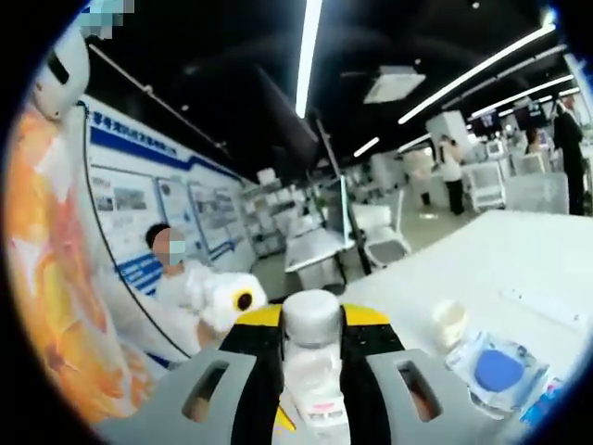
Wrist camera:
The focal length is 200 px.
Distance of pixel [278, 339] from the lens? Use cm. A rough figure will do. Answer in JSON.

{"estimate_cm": 7}

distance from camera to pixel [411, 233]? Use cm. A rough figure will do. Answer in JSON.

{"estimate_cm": 313}

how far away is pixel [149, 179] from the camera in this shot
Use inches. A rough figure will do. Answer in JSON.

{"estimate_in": 64}

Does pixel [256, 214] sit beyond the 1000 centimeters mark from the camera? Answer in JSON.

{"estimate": false}

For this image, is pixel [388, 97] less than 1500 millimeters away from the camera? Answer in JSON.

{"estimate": false}

